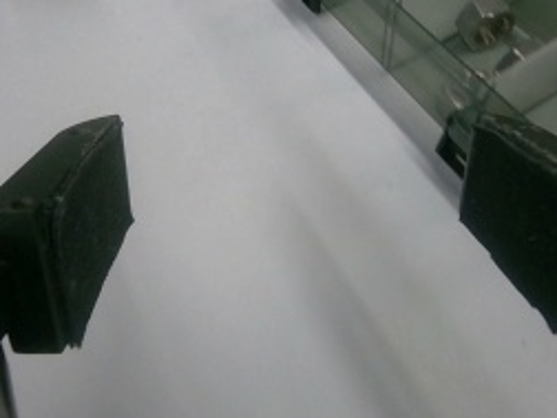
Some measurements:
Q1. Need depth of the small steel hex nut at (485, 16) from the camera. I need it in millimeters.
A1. 198 mm.

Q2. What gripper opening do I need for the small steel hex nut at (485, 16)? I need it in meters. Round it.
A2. About 0.02 m.

